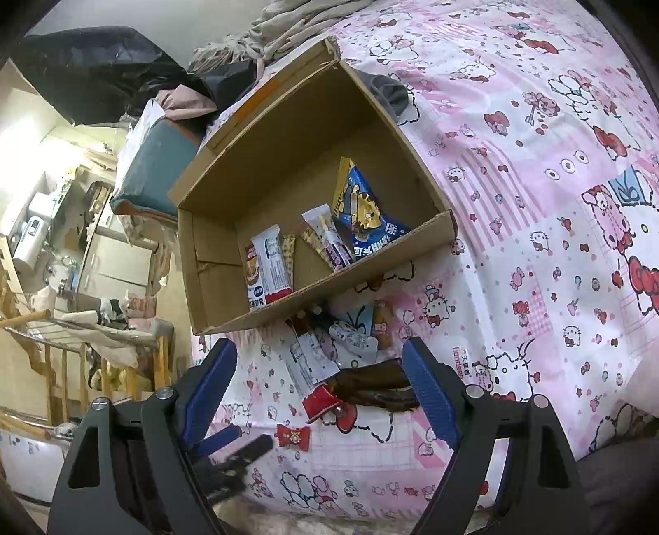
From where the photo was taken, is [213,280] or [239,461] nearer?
[239,461]

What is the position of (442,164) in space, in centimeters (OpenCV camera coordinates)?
(12.9, -11.5, 22.7)

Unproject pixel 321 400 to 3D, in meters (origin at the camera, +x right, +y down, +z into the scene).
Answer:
(0.003, 0.123, 0.224)

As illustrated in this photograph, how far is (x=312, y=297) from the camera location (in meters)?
0.228

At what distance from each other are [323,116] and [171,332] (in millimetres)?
1836

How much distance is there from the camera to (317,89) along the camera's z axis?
8.00 inches

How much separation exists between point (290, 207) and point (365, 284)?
14.5cm

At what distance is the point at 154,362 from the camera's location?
1381mm

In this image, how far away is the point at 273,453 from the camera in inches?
10.02

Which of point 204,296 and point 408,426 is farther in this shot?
point 204,296

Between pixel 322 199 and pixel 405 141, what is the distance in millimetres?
162

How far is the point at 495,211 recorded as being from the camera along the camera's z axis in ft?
0.589

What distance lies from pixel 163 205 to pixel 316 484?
700 mm

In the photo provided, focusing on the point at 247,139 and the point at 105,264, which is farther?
the point at 105,264

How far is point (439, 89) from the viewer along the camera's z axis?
9.16 inches

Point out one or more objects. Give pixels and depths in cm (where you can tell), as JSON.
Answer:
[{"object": "teal cushion", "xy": [152, 165], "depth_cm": 58.2}, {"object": "candy", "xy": [293, 436], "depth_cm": 24.7}, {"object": "blue-yellow bag", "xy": [362, 213], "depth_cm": 22.9}, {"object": "drying rack", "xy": [62, 350]}, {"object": "box", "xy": [329, 288]}]

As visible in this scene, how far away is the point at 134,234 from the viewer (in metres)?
0.820

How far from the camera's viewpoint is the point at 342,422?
224 millimetres
